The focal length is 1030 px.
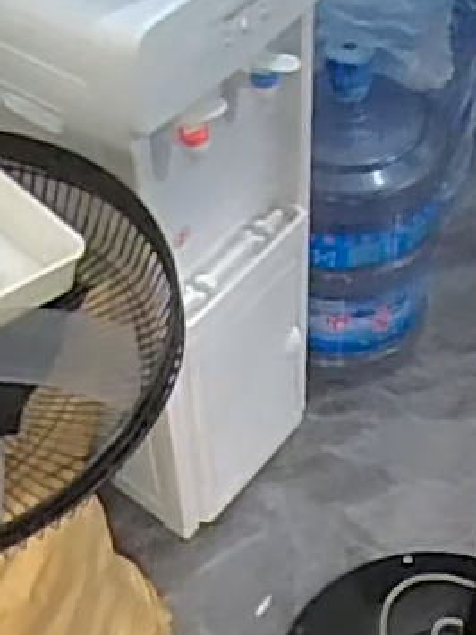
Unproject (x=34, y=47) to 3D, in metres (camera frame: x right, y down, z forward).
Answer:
(-0.165, -0.220, 0.829)

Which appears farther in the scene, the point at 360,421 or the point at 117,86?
the point at 360,421

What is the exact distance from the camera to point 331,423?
1434mm

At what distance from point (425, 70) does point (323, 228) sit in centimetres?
22.5

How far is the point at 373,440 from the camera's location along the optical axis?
143.6 cm

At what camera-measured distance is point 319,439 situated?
55.58 inches

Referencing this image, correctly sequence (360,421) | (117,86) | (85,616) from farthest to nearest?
(360,421)
(85,616)
(117,86)

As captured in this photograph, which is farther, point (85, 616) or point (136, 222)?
point (85, 616)

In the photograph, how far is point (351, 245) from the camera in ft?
4.164

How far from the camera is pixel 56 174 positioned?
2.795 feet

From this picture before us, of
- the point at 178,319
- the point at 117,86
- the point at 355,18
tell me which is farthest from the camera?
the point at 355,18

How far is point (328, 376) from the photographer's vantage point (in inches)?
58.89

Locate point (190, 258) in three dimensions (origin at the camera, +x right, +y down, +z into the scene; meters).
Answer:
(-0.052, -0.065, 1.124)

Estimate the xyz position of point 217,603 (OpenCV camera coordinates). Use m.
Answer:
(-0.026, 0.351, 1.275)

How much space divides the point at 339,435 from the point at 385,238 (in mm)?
310

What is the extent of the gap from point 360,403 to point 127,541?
0.384 metres

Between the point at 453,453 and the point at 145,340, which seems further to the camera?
the point at 453,453

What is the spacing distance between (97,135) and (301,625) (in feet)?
2.307

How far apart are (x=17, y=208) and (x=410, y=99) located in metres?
0.643

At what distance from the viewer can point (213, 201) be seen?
1.080 meters

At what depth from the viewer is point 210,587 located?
1287 mm

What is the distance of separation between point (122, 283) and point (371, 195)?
49.6 cm

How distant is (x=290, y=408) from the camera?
4.458ft
